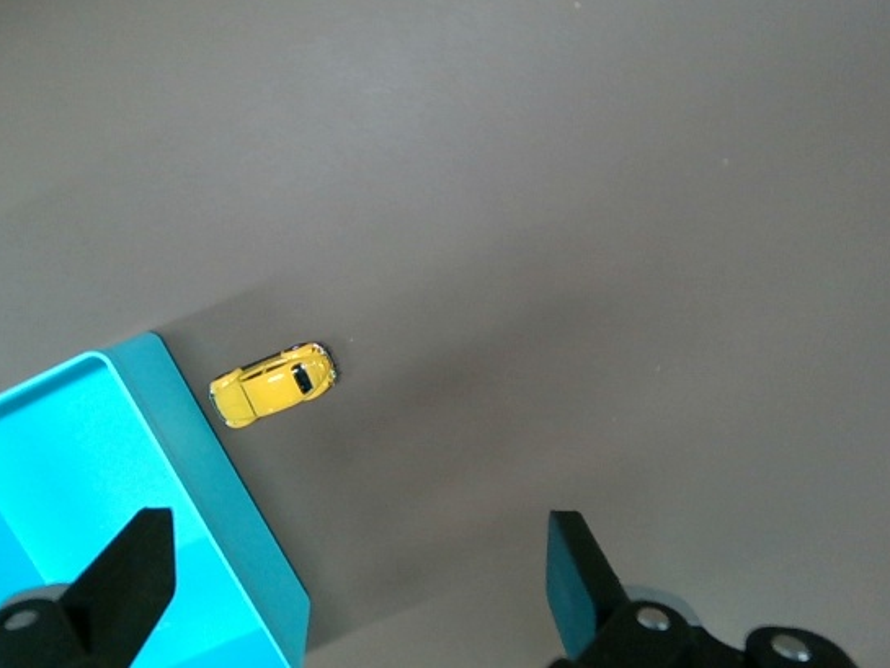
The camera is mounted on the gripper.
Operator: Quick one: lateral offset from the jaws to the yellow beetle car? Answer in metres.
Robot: It's 0.083 meters to the left.
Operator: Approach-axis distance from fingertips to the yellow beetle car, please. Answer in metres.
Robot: 0.357 meters along the approach axis.
